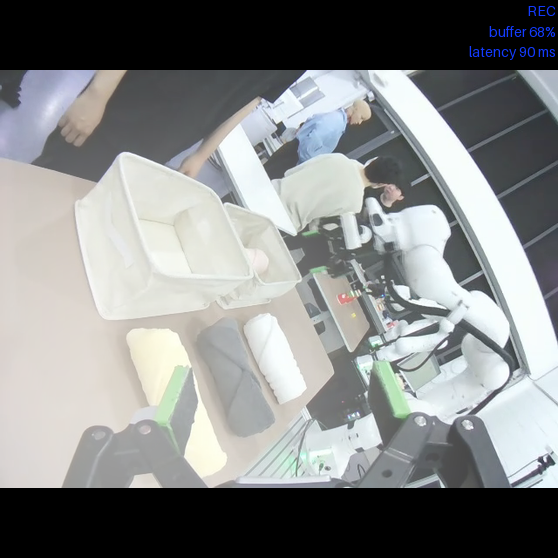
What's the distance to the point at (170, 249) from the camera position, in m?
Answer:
0.63 m
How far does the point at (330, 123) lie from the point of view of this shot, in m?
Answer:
1.96 m
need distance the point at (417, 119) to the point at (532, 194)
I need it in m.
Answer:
1.90 m
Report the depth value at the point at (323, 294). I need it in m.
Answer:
2.05 m
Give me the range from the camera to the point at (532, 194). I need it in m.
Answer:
3.13 m
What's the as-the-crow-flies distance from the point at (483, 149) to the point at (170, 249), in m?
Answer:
4.35 m
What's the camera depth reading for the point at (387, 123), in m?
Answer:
4.06 m
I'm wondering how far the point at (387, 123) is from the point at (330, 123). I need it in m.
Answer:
2.75 m
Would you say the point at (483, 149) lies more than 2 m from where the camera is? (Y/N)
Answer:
Y
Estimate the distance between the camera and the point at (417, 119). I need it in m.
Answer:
3.64 m
